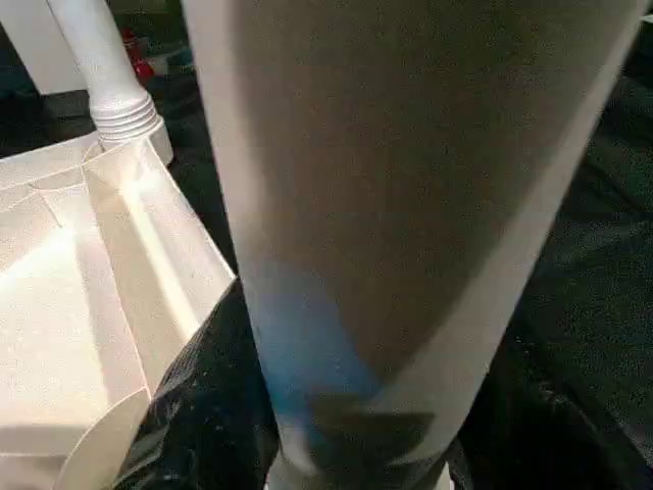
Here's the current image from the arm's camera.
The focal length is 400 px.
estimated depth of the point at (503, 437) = 0.068 m
